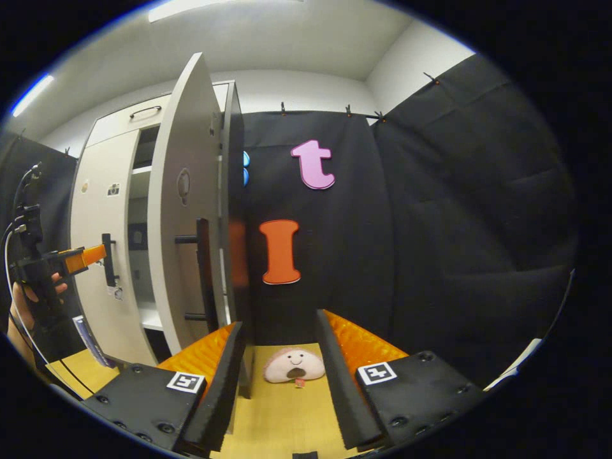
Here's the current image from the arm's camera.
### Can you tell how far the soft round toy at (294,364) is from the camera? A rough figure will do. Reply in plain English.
In camera coordinates, the soft round toy at (294,364) has a depth of 16 inches.

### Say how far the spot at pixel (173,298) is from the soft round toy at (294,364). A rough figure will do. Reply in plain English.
The segment joining the spot at pixel (173,298) and the soft round toy at (294,364) has a length of 18 inches.

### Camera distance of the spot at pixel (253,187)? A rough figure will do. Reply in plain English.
The distance from the camera to the spot at pixel (253,187) comes out to 26 inches.

